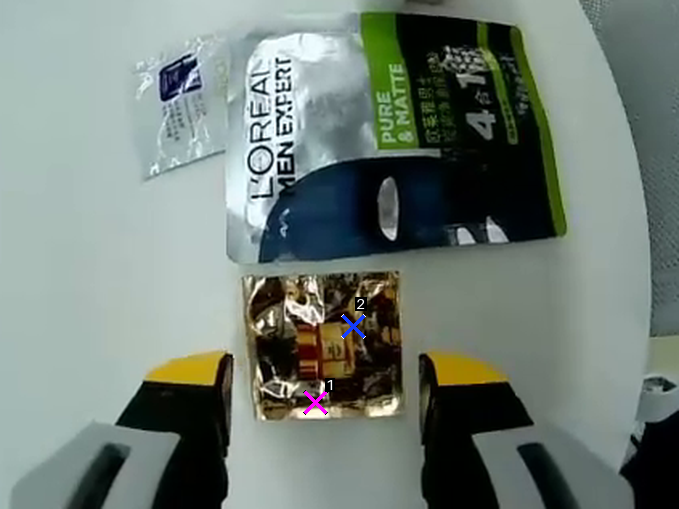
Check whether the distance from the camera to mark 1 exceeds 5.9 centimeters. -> Yep.
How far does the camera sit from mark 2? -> Close to 13.6 centimeters.
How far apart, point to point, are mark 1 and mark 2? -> ~3.7 centimeters
